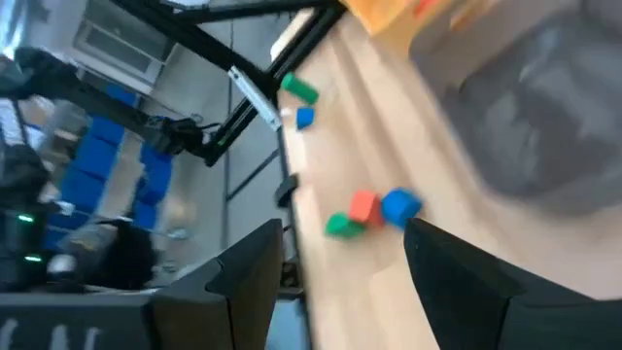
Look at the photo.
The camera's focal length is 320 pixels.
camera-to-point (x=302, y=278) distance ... 16.0 in
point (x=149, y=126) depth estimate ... 25.8 in
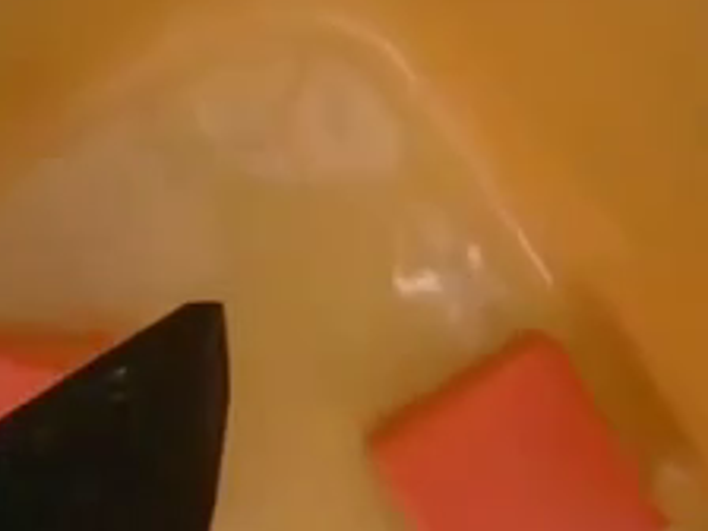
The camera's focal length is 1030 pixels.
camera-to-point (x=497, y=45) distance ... 5.7 in
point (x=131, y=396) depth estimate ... 3.2 in
